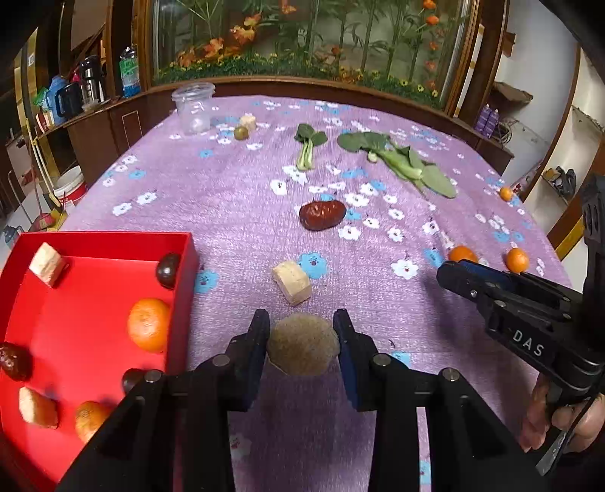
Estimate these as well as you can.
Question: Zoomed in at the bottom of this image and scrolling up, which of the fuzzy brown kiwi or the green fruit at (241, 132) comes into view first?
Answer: The fuzzy brown kiwi.

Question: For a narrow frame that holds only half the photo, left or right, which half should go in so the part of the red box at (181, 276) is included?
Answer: Left.

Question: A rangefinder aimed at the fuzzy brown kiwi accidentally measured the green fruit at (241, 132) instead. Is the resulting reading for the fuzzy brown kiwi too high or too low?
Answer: Too high.

